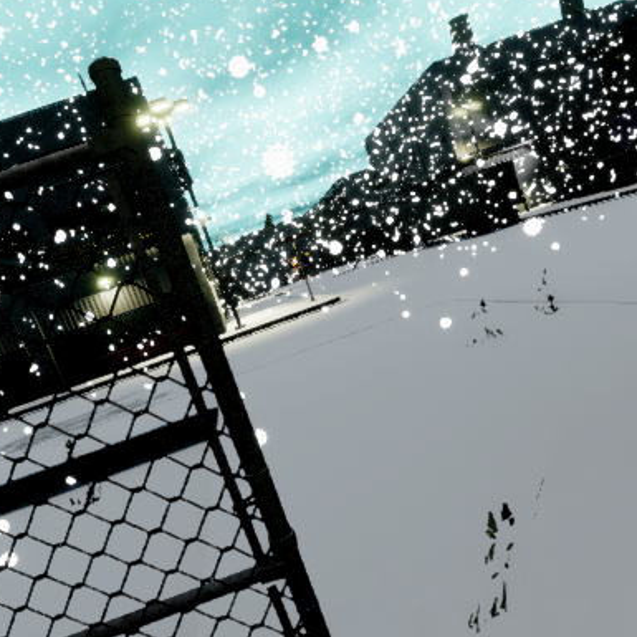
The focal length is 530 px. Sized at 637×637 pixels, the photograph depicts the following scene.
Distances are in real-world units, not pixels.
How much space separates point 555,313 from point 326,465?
4245mm

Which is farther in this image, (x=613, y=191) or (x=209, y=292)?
(x=613, y=191)

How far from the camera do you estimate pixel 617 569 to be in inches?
83.7

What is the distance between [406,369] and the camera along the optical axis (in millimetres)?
6625

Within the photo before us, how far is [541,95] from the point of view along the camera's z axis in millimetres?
53569

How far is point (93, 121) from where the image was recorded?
31857mm

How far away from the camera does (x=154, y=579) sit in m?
4.19

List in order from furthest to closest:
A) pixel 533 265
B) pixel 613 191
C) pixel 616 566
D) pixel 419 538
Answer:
pixel 613 191 > pixel 533 265 > pixel 419 538 > pixel 616 566

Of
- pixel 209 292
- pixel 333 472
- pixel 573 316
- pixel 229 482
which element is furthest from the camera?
pixel 209 292

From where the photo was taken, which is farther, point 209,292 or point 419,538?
point 209,292

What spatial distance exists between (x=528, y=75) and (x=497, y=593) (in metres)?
58.7

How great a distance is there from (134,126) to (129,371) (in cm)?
2202

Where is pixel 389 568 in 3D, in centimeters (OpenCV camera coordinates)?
(37, 129, 260)

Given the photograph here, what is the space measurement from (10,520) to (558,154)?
187 ft

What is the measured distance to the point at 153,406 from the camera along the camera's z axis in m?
10.6

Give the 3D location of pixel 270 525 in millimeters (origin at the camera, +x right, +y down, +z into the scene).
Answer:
(-116, 499, 1211)

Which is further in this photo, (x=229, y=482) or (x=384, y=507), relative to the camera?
(x=384, y=507)

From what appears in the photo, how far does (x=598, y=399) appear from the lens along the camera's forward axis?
3897mm

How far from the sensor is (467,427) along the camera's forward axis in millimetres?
4147

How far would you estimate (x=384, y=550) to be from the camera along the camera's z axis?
2.77 m

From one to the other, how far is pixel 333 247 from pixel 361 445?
12.2ft

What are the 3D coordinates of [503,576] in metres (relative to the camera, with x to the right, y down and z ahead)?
(0.83, 1.17, 2.29)

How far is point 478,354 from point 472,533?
3736 mm
